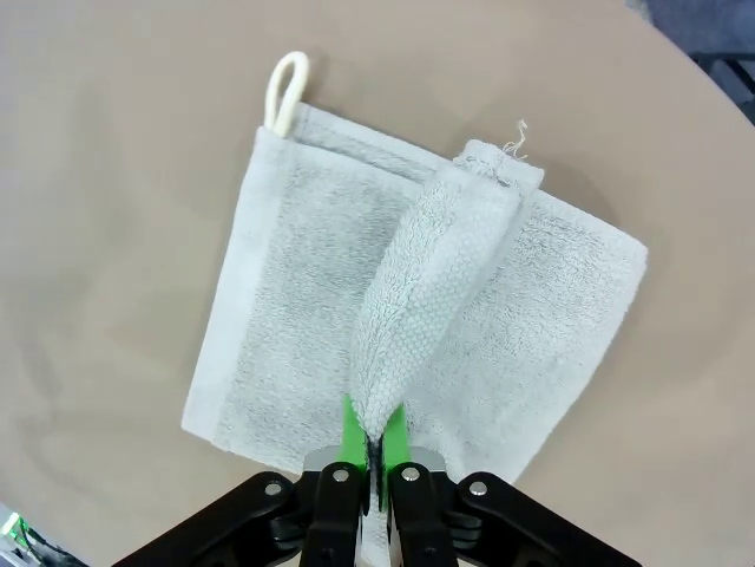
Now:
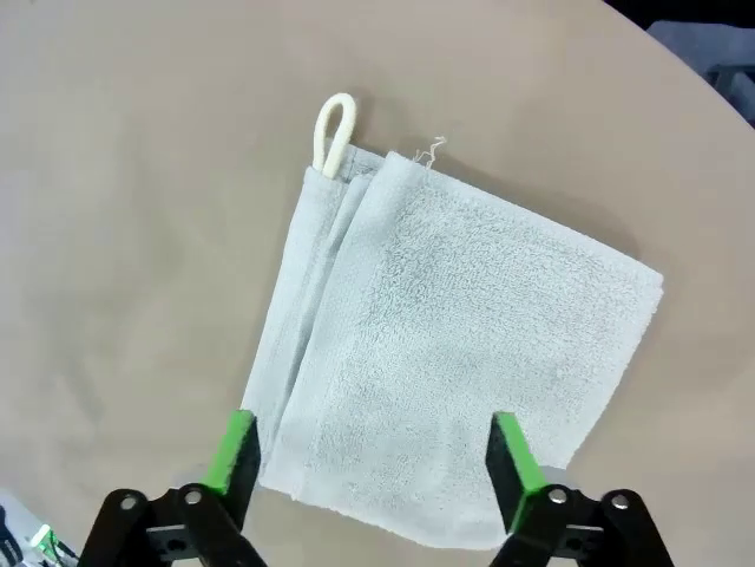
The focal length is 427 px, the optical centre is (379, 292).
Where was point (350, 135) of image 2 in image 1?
[301, 92]
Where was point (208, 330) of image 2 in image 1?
[159, 300]
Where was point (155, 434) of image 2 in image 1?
[111, 412]
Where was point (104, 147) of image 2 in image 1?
[59, 115]
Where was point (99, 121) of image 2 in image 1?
[56, 89]
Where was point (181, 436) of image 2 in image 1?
[136, 414]
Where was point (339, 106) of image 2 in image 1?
[291, 64]
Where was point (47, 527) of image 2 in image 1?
[16, 514]
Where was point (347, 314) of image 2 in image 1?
[300, 281]
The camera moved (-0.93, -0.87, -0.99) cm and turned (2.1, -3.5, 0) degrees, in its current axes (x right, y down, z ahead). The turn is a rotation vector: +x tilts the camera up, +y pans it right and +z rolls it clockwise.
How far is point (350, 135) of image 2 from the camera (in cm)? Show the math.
Same point in image 1: (301, 92)
Lens distortion: too large to triangulate
Depth by eye: about 18.6 cm
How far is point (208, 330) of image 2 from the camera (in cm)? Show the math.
Same point in image 1: (159, 300)
Lens distortion: too large to triangulate
Depth by eye: about 22.2 cm
